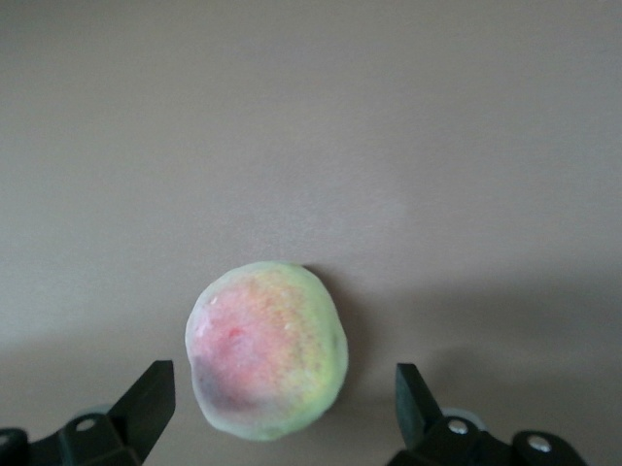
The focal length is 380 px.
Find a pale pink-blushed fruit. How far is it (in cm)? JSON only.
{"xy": [266, 345], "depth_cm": 14.7}
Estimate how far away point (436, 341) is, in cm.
19.3
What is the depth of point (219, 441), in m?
0.220
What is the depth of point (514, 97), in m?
0.193
